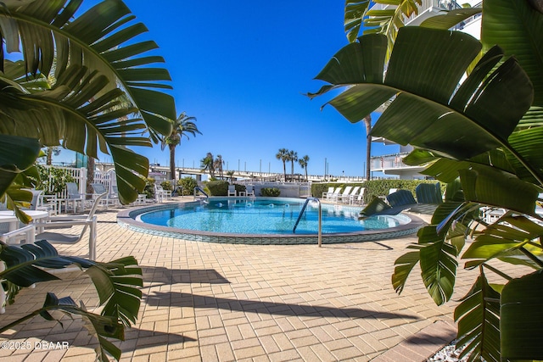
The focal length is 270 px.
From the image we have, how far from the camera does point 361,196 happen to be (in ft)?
59.9

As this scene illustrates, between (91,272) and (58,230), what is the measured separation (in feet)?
25.8

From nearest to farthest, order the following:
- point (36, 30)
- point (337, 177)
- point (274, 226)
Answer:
1. point (36, 30)
2. point (274, 226)
3. point (337, 177)

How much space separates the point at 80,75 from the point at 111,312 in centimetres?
134

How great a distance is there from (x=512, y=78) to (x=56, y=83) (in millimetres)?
2064

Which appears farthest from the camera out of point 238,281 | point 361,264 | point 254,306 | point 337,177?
point 337,177

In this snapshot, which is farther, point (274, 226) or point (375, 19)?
point (274, 226)

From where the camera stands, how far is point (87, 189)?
1439 centimetres

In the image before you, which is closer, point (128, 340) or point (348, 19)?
point (128, 340)

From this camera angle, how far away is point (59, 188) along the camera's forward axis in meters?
11.6

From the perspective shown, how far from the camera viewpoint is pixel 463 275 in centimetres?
432

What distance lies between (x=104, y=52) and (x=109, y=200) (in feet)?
50.4

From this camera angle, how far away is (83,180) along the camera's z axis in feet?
41.5

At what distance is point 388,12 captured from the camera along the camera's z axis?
349 cm

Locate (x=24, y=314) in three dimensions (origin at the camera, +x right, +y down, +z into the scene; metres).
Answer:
(-2.54, 1.38, 2.75)

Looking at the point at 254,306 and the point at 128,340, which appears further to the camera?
the point at 254,306

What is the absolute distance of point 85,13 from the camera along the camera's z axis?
4.35 feet

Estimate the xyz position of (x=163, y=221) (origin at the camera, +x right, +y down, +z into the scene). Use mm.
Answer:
(-4472, 1684, 11094)

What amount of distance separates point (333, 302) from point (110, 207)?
15185mm

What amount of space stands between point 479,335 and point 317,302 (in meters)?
1.83

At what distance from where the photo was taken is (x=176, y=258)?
5.05 meters

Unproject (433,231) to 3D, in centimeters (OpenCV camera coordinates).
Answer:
(104, 33, 172)

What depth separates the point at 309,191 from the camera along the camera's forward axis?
28359mm
